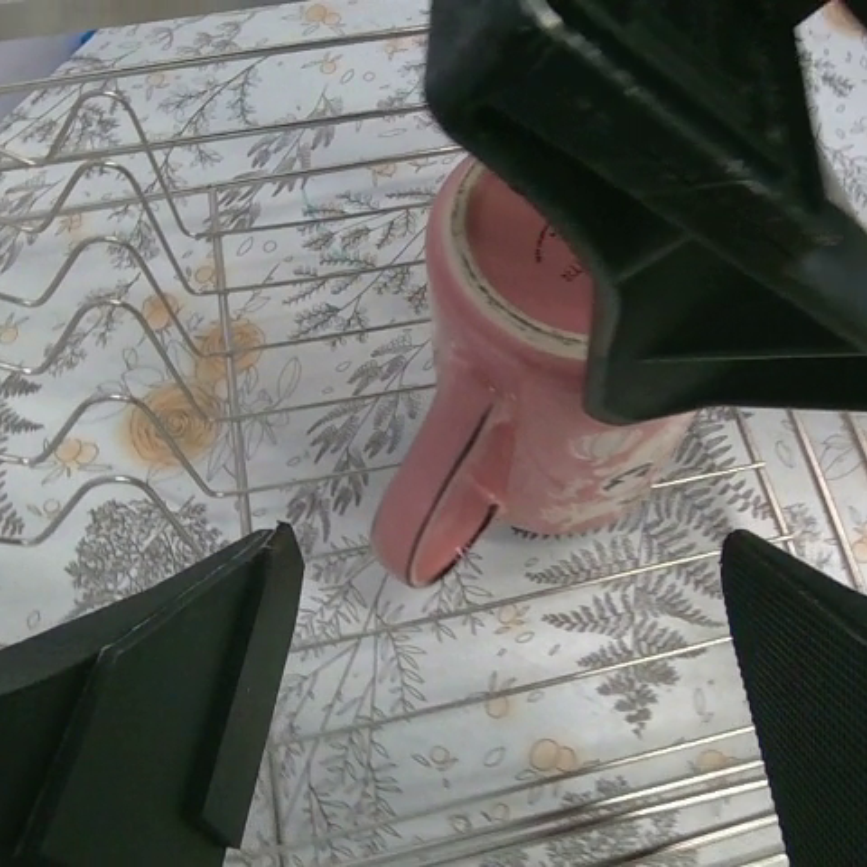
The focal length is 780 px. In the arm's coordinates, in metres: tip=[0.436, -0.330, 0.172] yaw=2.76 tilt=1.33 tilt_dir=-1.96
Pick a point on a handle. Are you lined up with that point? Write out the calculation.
Handle: pixel (436, 513)
Going straight down, the gripper lands at: (501, 675)
Offset right in the picture ≈ -0.019 m
Offset up in the picture ≈ 0.029 m
Picture right, in the arm's axes = (cos(yaw), sin(yaw)) = (cos(2.76), sin(2.76)) = (-0.928, 0.372)
Picture up, in the arm's axes = (-sin(yaw), cos(yaw)) = (-0.372, -0.928)
Move = offset right · picture right + offset up · picture up = -0.019 · (-0.928, 0.372) + 0.029 · (-0.372, -0.928) = (0.007, -0.034) m
Target = tip + move = (0.436, -0.330) + (0.007, -0.034) = (0.443, -0.364) m
Distance to move = √(0.007² + (-0.034)²) = 0.035 m
Lined up (within 0.02 m)? 0.035 ≥ 0.02, so no
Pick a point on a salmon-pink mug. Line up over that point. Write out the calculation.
Salmon-pink mug: pixel (521, 461)
Going straight down, the gripper lands at: (501, 675)
Offset right in the picture ≈ 0.005 m
Offset up in the picture ≈ 0.040 m
Picture right, in the arm's axes = (cos(yaw), sin(yaw)) = (cos(2.76), sin(2.76)) = (-0.928, 0.372)
Picture up, in the arm's axes = (-sin(yaw), cos(yaw)) = (-0.372, -0.928)
Move = offset right · picture right + offset up · picture up = 0.005 · (-0.928, 0.372) + 0.040 · (-0.372, -0.928) = (-0.020, -0.035) m
Target = tip + move = (0.436, -0.330) + (-0.020, -0.035) = (0.416, -0.365) m
Distance to move = √((-0.020)² + (-0.035)²) = 0.040 m
Lined up to begin with (within 0.02 m)? 0.040 ≥ 0.02, so no
